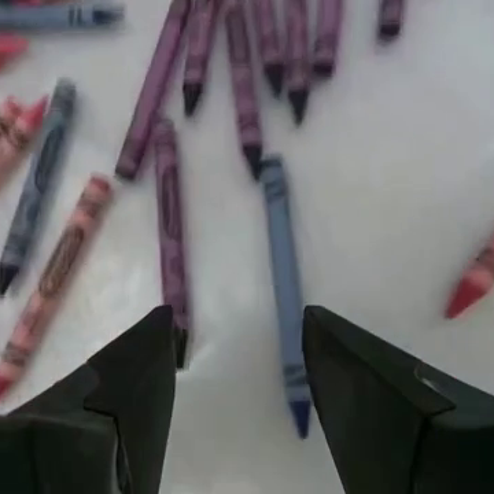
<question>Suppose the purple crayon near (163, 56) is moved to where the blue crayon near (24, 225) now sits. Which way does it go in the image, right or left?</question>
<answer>left</answer>
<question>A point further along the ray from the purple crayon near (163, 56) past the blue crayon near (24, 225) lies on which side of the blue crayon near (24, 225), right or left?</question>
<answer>left</answer>
